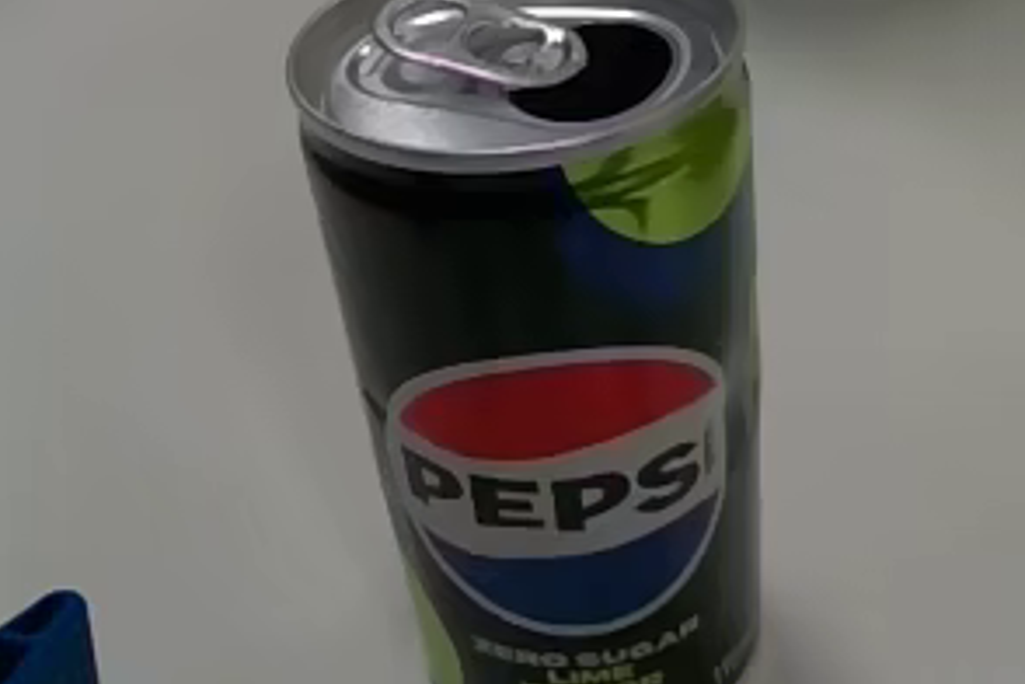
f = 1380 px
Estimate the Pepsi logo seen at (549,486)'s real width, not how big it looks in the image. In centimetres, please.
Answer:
4.1 cm
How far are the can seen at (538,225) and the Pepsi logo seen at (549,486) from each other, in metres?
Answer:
0.037 m or so.
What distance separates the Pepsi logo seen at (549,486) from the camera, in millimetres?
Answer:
Roughly 163 mm.
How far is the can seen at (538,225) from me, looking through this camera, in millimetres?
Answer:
143 mm or so.
